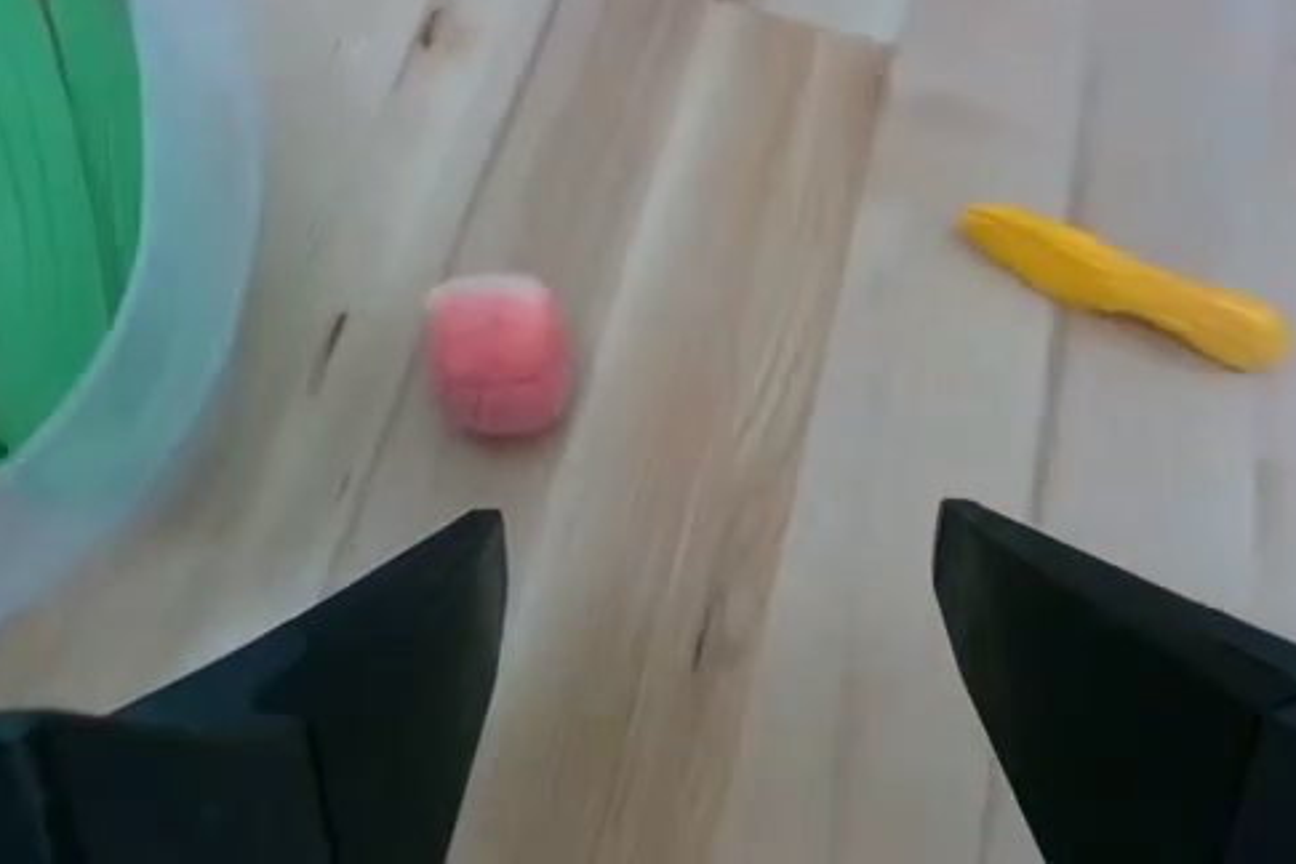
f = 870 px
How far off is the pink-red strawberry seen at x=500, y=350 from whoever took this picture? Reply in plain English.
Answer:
The pink-red strawberry seen at x=500, y=350 appears at a camera distance of 0.149 m.
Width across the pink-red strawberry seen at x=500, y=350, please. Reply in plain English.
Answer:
The span of the pink-red strawberry seen at x=500, y=350 from edge to edge is 0.025 m.
